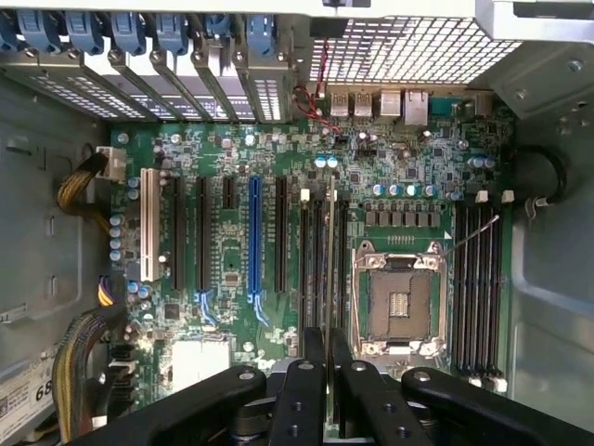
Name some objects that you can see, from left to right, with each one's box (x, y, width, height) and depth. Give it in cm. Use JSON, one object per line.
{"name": "black yellow cable bundle", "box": [52, 304, 73, 139], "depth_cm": 20.9}
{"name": "black yellow cable bundle", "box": [58, 152, 52, 81], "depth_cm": 22.1}
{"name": "black yellow cable bundle", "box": [97, 276, 18, 31], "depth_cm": 25.5}
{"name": "green motherboard", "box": [111, 98, 402, 309], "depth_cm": 28.3}
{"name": "red wire", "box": [293, 40, 49, 93], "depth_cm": 28.0}
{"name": "black cable", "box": [514, 145, 53, 59], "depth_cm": 24.3}

